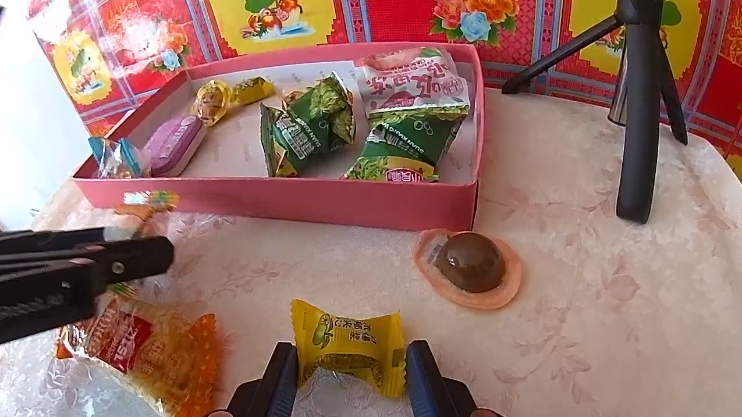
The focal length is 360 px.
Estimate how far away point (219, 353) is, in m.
0.139
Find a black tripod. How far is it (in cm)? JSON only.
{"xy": [639, 177], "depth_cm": 14.0}
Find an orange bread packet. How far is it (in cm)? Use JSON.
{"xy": [167, 358], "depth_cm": 12.4}
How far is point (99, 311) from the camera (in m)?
0.135
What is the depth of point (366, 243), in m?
0.165
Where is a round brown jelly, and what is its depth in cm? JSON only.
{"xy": [471, 261], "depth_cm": 13.6}
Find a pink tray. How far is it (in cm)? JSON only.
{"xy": [409, 206], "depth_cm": 15.0}
